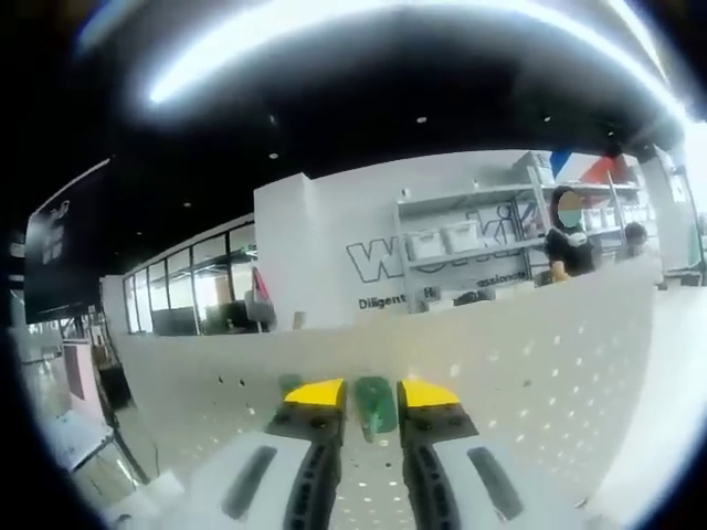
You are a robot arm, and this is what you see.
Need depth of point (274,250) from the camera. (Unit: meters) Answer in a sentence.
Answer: Point (274,250) has a depth from the camera of 2.587 meters.
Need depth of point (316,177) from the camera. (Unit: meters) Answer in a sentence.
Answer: Point (316,177) has a depth from the camera of 2.849 meters.
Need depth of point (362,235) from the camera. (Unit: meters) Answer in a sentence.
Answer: Point (362,235) has a depth from the camera of 2.668 meters.
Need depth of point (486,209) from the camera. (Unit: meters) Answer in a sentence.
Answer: Point (486,209) has a depth from the camera of 2.463 meters.
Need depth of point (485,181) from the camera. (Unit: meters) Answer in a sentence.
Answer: Point (485,181) has a depth from the camera of 2.468 meters.
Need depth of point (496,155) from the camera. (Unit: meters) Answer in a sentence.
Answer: Point (496,155) has a depth from the camera of 2.449 meters.
